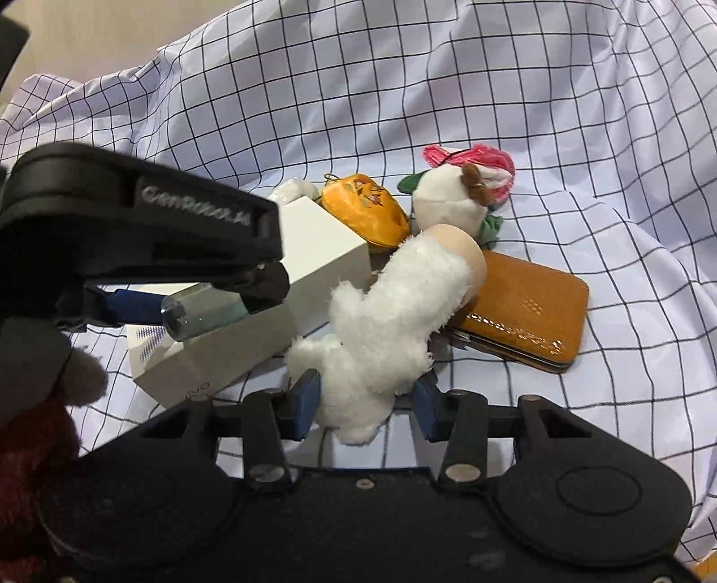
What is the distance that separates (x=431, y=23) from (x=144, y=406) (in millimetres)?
458

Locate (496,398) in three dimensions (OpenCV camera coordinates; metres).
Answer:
(0.072, 0.058, 0.173)

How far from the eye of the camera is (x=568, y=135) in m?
0.286

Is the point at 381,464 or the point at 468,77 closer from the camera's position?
the point at 381,464

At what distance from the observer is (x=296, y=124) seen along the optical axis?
0.373 m

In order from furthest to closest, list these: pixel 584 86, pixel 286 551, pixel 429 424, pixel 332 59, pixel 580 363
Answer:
1. pixel 332 59
2. pixel 584 86
3. pixel 580 363
4. pixel 429 424
5. pixel 286 551

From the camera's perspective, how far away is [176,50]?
0.285 meters

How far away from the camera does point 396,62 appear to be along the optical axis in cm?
31.1

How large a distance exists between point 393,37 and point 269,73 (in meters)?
0.151

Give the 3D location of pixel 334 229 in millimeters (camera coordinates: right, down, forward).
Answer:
(-23, -46, 233)

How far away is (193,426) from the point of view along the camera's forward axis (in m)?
0.070

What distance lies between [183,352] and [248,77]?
32.2 cm

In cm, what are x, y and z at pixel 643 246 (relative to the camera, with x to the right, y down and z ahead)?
(22.7, -4.0, 20.4)

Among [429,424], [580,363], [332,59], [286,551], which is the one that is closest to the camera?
[286,551]

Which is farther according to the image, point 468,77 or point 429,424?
point 468,77

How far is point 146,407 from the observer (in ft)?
0.675

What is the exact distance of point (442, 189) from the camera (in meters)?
0.216

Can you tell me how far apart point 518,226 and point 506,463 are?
0.705ft

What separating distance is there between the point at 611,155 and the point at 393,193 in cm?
25.0

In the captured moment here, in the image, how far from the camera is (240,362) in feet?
0.678

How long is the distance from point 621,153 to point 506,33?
17.2cm

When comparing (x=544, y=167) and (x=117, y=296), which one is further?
(x=544, y=167)

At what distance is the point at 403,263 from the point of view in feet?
0.483
